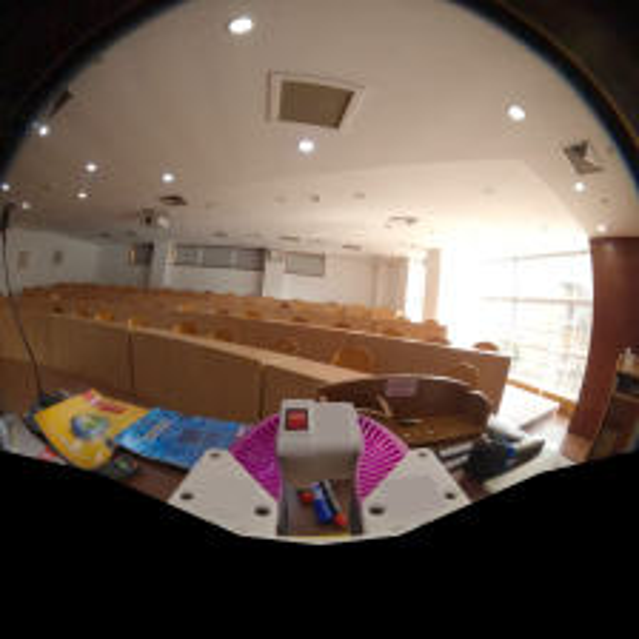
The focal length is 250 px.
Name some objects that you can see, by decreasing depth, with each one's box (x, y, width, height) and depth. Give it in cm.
1. ceiling projector: [145, 211, 23, 17]; 305.6 cm
2. wooden chair: [208, 328, 29, 14]; 272.1 cm
3. wooden chair: [271, 337, 29, 20]; 243.7 cm
4. wooden chair: [331, 345, 43, 29]; 239.8 cm
5. wooden chair: [442, 362, 37, 29]; 173.0 cm
6. black microphone: [465, 436, 80, 43]; 31.2 cm
7. blue marker: [311, 482, 23, 40]; 27.4 cm

